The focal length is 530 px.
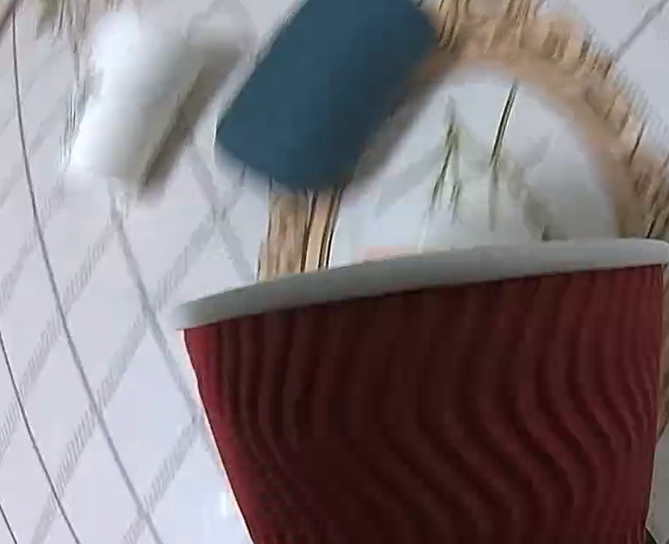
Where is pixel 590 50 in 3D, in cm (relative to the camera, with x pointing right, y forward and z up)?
(13.8, 26.3, 13.8)

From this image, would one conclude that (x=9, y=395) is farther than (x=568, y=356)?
Yes

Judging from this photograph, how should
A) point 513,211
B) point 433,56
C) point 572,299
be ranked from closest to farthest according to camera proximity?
1. point 572,299
2. point 513,211
3. point 433,56

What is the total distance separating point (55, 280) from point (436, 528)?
0.294 meters

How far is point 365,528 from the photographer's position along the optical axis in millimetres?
63

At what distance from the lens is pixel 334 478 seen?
0.064 meters

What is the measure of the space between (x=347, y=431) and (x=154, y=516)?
230 mm

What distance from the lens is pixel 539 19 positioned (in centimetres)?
27.3

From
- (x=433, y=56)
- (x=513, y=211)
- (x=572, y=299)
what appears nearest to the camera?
(x=572, y=299)

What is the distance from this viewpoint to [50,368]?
0.275 metres

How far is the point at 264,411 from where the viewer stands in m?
0.067

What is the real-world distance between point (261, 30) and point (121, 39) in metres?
0.091

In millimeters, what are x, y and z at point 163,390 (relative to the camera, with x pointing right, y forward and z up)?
(-90, 257, -56)

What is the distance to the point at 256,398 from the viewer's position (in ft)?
0.222

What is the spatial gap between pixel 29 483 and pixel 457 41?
13.96 inches

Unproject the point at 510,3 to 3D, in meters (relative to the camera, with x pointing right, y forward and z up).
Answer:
(0.094, 0.279, 0.169)

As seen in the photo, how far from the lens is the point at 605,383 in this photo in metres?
0.061

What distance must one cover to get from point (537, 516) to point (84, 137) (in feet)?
0.884

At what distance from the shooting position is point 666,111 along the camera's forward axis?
0.807 ft

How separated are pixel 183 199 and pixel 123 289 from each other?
0.057 metres

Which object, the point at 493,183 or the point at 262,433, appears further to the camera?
the point at 493,183

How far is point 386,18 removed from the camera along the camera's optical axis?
0.232 m
